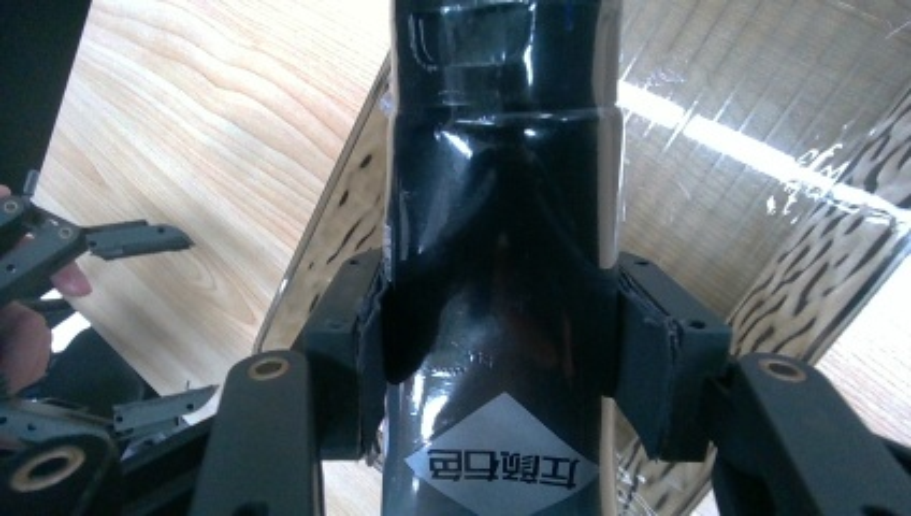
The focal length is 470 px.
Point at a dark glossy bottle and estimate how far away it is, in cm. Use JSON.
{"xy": [503, 207], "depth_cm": 7.4}
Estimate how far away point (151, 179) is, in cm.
30.7
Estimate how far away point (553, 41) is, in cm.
7.0
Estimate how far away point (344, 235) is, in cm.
19.5
